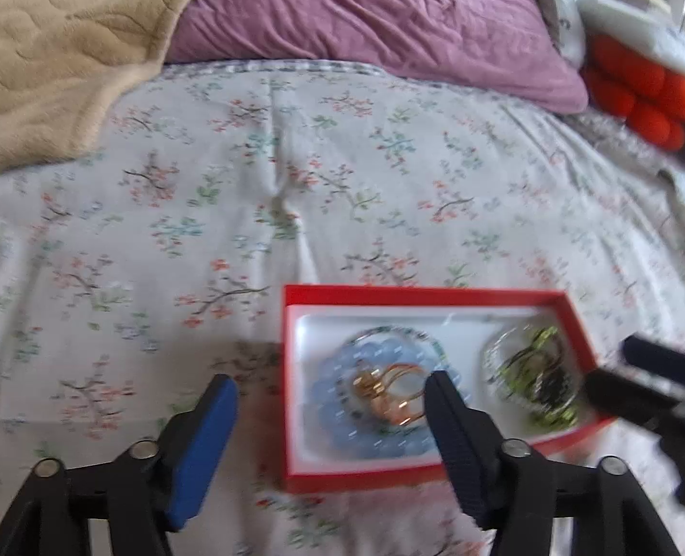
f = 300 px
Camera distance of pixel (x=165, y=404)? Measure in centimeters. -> roughly 17 centimeters
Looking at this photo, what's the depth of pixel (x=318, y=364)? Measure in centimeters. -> roughly 16 centimeters
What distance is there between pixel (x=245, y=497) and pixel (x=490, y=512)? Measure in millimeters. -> roughly 129 millimeters
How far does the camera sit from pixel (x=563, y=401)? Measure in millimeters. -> roughly 159 millimeters
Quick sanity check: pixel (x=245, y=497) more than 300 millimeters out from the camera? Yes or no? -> no
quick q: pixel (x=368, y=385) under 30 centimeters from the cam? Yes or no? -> yes
